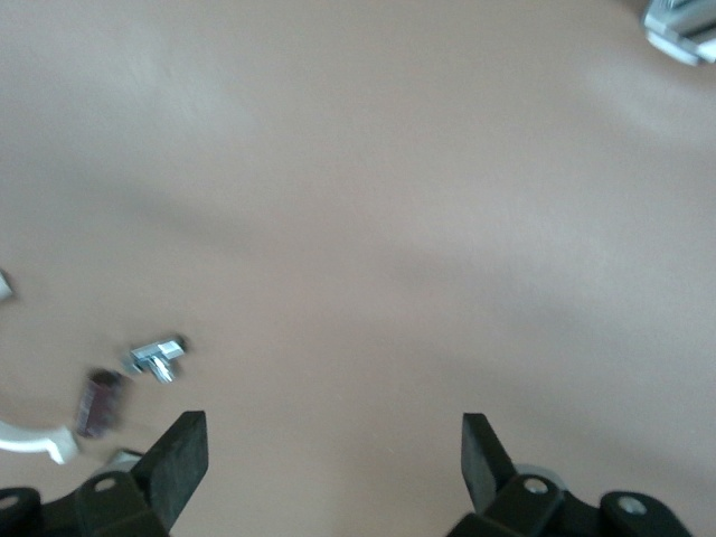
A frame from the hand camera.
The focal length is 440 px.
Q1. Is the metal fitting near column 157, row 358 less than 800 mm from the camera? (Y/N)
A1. Y

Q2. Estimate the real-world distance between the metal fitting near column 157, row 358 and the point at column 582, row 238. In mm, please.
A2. Approx. 434 mm

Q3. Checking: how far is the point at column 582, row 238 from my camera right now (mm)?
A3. Approx. 431 mm

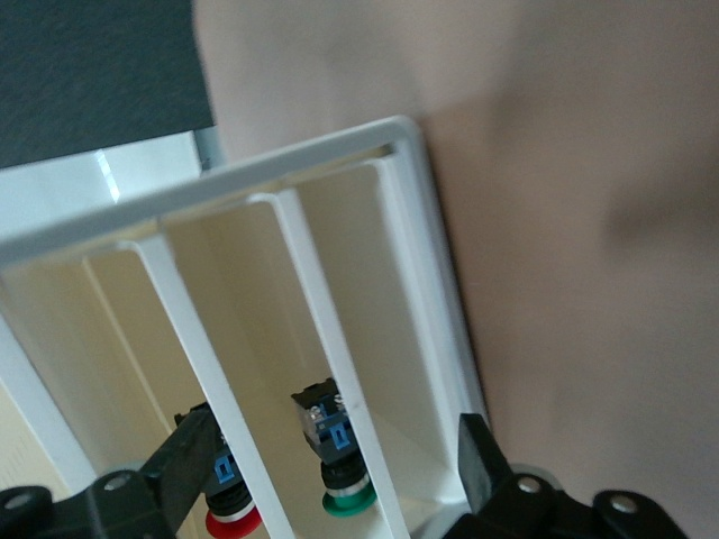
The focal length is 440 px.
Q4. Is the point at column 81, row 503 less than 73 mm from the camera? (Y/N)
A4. N

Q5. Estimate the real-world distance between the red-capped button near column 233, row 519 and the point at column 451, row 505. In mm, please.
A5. Approx. 154 mm

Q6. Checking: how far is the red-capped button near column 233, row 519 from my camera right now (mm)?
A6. Approx. 290 mm

